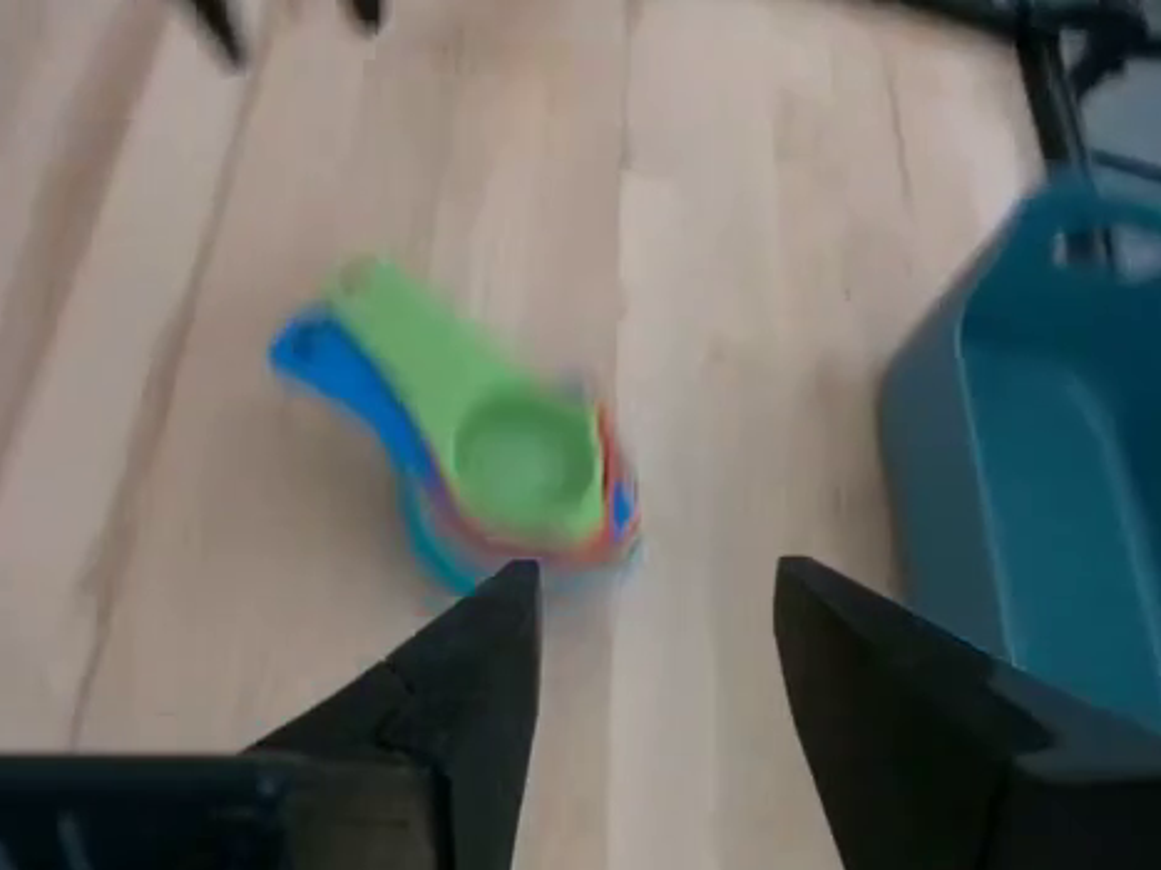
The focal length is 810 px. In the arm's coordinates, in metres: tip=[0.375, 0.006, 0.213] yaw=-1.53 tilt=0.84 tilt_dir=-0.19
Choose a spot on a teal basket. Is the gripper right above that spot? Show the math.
Teal basket: pixel (1124, 408)
Where the gripper would land: (461, 750)
Error right in the image ≈ 0.354 m
Error up in the image ≈ 0.188 m
Image right, in the arm's axes = (cos(yaw), sin(yaw)) = (cos(-1.53), sin(-1.53)) = (0.041, -0.999)
Image up, in the arm's axes = (-sin(yaw), cos(yaw)) = (0.999, 0.041)
Move = error right × image right + error up × image up = 0.354 × (0.041, -0.999) + 0.188 × (0.999, 0.041) = (0.202, -0.346) m
New position = tip + move = (0.375, 0.006) + (0.202, -0.346) = (0.577, -0.340) m
Length of the move = √(0.202² + (-0.346)²) = 0.401 m
Lined up (within 0.02 m)? 0.401 ≥ 0.02, so no
